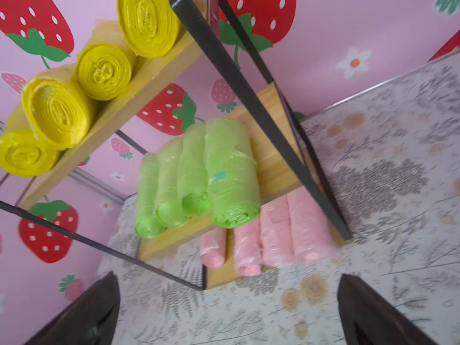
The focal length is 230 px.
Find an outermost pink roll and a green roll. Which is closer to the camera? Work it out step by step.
Outermost pink roll: pixel (213, 241), depth ≈ 44.3 cm
Green roll: pixel (234, 190), depth ≈ 25.4 cm
Depths: 25.4 < 44.3
Closer to the camera: green roll
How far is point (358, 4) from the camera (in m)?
0.393
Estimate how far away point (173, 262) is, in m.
0.574
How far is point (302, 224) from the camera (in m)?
0.360
